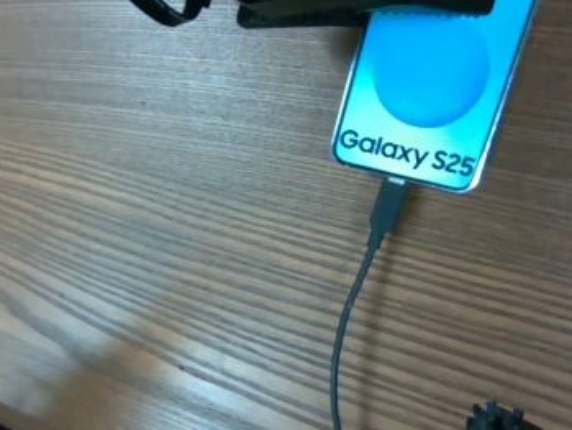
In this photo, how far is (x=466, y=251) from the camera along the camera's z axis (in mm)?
277

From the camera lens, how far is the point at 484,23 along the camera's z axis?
0.812ft

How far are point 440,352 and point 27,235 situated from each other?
0.297 meters

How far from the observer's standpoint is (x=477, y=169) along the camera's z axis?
0.257 m

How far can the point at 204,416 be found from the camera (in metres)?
0.339

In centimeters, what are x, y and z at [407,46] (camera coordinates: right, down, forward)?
(5.4, -7.7, 25.5)

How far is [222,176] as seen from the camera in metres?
0.320

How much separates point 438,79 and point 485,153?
0.040 metres

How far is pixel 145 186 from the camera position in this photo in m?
0.340

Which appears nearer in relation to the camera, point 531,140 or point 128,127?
point 531,140

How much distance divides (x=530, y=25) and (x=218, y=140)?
0.546 feet

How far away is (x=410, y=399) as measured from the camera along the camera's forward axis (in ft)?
0.958

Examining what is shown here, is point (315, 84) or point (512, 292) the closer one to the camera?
point (512, 292)

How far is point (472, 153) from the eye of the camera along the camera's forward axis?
0.256m

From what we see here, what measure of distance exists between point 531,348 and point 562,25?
14.9cm

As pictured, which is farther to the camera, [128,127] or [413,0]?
[128,127]

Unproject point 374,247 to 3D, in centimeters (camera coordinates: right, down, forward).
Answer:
(4.5, 1.7, 28.8)

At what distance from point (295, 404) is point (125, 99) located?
0.721 feet

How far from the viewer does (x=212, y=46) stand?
1.034 feet

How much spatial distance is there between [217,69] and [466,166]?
15.0cm

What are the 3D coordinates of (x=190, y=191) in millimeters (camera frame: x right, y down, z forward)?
(-60, -15, 328)

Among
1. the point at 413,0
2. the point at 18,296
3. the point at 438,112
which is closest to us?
the point at 413,0

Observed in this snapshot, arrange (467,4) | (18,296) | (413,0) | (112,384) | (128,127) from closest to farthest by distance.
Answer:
1. (413,0)
2. (467,4)
3. (128,127)
4. (112,384)
5. (18,296)
